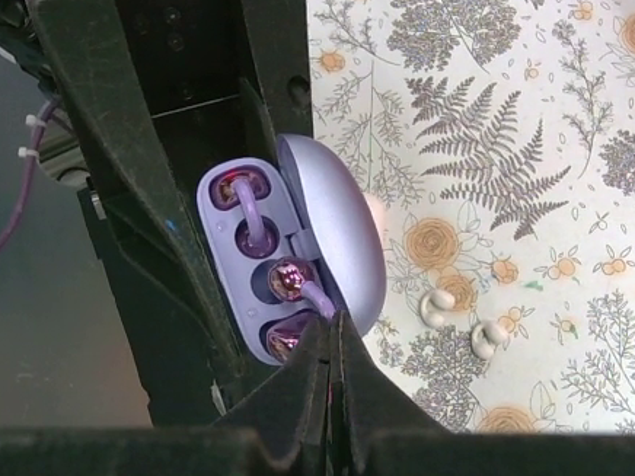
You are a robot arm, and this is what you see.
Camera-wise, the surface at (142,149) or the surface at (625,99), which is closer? the surface at (142,149)
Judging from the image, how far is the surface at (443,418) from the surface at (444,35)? 30.2 centimetres
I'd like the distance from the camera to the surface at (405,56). 47.0 centimetres
